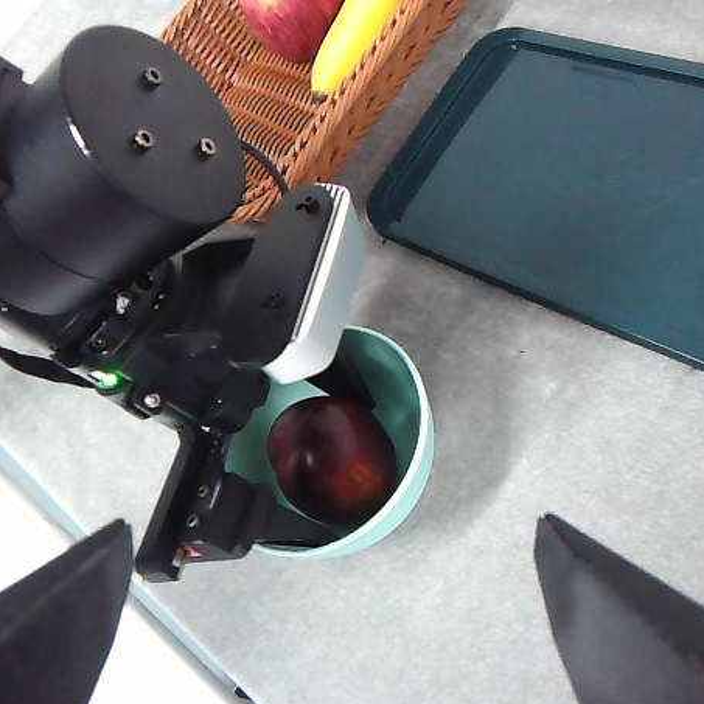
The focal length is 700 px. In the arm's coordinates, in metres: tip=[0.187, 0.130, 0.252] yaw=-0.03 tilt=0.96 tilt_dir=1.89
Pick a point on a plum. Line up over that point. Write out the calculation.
Plum: pixel (331, 460)
Spot straight below the gripper: (559, 675)
Gap right in the image ~ -0.076 m
Gap up in the image ~ 0.083 m
Image right, in the arm's axes = (cos(yaw), sin(yaw)) = (cos(-0.03), sin(-0.03)) = (1.000, -0.030)
Image up, in the arm's axes = (-sin(yaw), cos(yaw)) = (0.030, 1.000)
Move = gap right * image right + gap up * image up = -0.076 * (1.000, -0.030) + 0.083 * (0.030, 1.000) = (-0.074, 0.085) m
Target = tip + move = (0.187, 0.130) + (-0.074, 0.085) = (0.113, 0.215) m
Distance to move = sqrt((-0.074)**2 + 0.085**2) = 0.113 m
Lined up to begin with (within 0.02 m)? 0.113 >= 0.02, so no
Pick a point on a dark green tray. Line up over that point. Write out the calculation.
Dark green tray: pixel (602, 187)
Spot straight below the gripper: (559, 675)
Gap right in the image ~ 0.060 m
Gap up in the image ~ 0.243 m
Image right, in the arm's axes = (cos(yaw), sin(yaw)) = (cos(-0.03), sin(-0.03)) = (1.000, -0.030)
Image up, in the arm's axes = (-sin(yaw), cos(yaw)) = (0.030, 1.000)
Move = gap right * image right + gap up * image up = 0.060 * (1.000, -0.030) + 0.243 * (0.030, 1.000) = (0.067, 0.241) m
Target = tip + move = (0.187, 0.130) + (0.067, 0.241) = (0.254, 0.371) m
Distance to move = sqrt(0.067**2 + 0.241**2) = 0.250 m
Lined up to begin with (within 0.02 m)? 0.250 >= 0.02, so no
